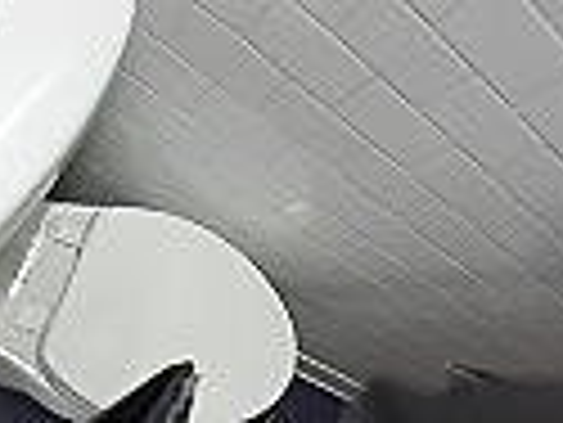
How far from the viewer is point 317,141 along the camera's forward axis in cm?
61.4

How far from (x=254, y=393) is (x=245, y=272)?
0.23m

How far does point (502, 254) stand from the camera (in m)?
0.73

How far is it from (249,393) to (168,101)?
501 millimetres

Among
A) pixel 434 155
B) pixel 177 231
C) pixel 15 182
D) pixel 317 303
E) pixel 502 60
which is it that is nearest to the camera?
pixel 15 182

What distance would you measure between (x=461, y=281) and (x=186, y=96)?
0.61m

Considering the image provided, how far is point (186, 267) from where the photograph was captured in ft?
2.43

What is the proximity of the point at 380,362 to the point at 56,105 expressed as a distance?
1130 mm

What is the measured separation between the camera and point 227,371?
681 millimetres

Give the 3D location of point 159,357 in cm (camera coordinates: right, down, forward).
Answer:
(-19.6, 23.6, 62.8)

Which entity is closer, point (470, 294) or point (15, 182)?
point (15, 182)

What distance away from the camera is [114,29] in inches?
13.04

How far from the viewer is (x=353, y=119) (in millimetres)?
574

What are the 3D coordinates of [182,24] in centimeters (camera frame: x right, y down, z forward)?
(-12.6, -23.7, 50.8)

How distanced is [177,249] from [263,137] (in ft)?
0.91

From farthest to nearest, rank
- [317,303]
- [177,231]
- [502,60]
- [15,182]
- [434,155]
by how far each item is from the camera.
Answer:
[317,303], [177,231], [434,155], [502,60], [15,182]

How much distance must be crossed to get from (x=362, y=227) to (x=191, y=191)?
0.32m

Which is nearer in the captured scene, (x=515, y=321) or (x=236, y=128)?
(x=236, y=128)

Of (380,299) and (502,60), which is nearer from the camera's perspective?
(502,60)

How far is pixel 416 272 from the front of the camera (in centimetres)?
81.3

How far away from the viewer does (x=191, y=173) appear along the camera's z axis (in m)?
0.72

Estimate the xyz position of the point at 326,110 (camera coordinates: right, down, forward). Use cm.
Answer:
(6.1, -14.0, 57.0)

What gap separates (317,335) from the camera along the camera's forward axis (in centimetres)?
112.5
